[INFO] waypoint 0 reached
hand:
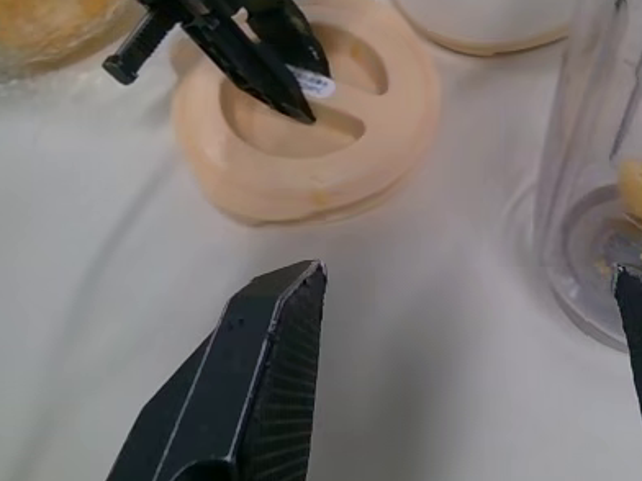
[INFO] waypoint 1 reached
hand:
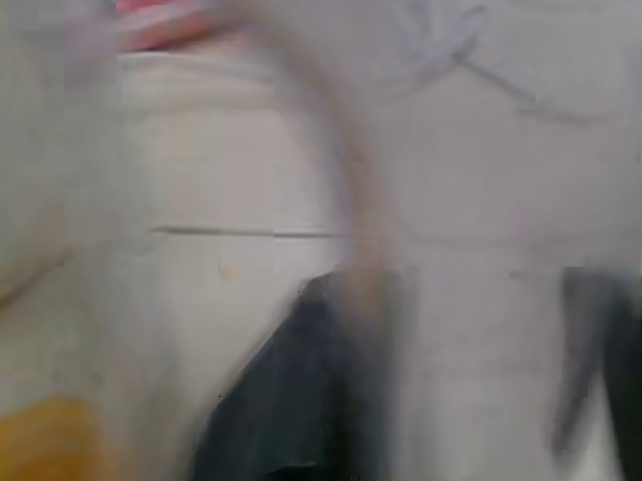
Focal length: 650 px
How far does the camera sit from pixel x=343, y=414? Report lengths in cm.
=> 7.1
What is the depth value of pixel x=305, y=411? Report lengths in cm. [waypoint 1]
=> 6.6
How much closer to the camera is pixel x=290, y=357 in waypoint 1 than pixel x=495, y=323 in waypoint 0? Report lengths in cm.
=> 19.9
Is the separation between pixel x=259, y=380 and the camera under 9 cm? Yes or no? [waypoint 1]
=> yes
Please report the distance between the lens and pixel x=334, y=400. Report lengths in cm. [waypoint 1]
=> 6.9
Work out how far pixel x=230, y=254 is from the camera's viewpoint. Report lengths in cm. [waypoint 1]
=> 20.5
